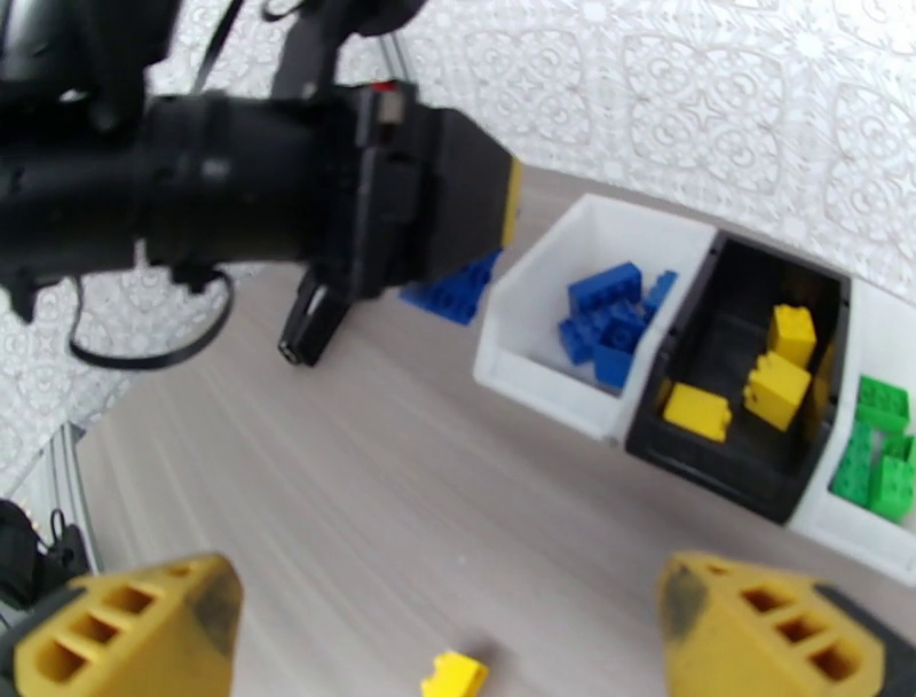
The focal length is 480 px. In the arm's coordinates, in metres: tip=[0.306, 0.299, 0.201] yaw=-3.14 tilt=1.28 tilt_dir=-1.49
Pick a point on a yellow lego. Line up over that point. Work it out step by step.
Yellow lego: at (694, 409)
Where the gripper would land: (546, 671)
Gap right in the image ≈ 0.113 m
Gap up in the image ≈ 0.138 m
Image right, in the arm's axes = (cos(yaw), sin(yaw)) = (cos(-3.14), sin(-3.14)) = (-1.000, -0.002)
Image up, in the arm's axes = (-sin(yaw), cos(yaw)) = (0.002, -1.000)
Move = gap right × image right + gap up × image up = 0.113 × (-1.000, -0.002) + 0.138 × (0.002, -1.000) = (-0.113, -0.138) m
Target = tip + move = (0.306, 0.299) + (-0.113, -0.138) = (0.193, 0.161) m
Distance to move = √((-0.113)² + (-0.138)²) = 0.178 m
Lined up already (within 0.02 m)? 0.178 ≥ 0.02, so no
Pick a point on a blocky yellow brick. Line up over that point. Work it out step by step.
Blocky yellow brick: at (459, 676)
Where the gripper would land: (546, 671)
Gap right in the image ≈ -0.043 m
Gap up in the image ≈ -0.003 m
Image right, in the arm's axes = (cos(yaw), sin(yaw)) = (cos(-3.14), sin(-3.14)) = (-1.000, -0.002)
Image up, in the arm's axes = (-sin(yaw), cos(yaw)) = (0.002, -1.000)
Move = gap right × image right + gap up × image up = -0.043 × (-1.000, -0.002) + (-0.003) × (0.002, -1.000) = (0.043, 0.003) m
Target = tip + move = (0.306, 0.299) + (0.043, 0.003) = (0.349, 0.302) m
Distance to move = √(0.043² + 0.003²) = 0.043 m
Lined up already (within 0.02 m)? 0.043 ≥ 0.02, so no
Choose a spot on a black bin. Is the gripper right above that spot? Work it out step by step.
Black bin: at (761, 468)
Where the gripper would land: (546, 671)
Gap right in the image ≈ 0.141 m
Gap up in the image ≈ 0.083 m
Image right, in the arm's axes = (cos(yaw), sin(yaw)) = (cos(-3.14), sin(-3.14)) = (-1.000, -0.002)
Image up, in the arm's axes = (-sin(yaw), cos(yaw)) = (0.002, -1.000)
Move = gap right × image right + gap up × image up = 0.141 × (-1.000, -0.002) + 0.083 × (0.002, -1.000) = (-0.141, -0.083) m
Target = tip + move = (0.306, 0.299) + (-0.141, -0.083) = (0.165, 0.216) m
Distance to move = √((-0.141)² + (-0.083)²) = 0.164 m
Lined up (within 0.02 m)? 0.164 ≥ 0.02, so no
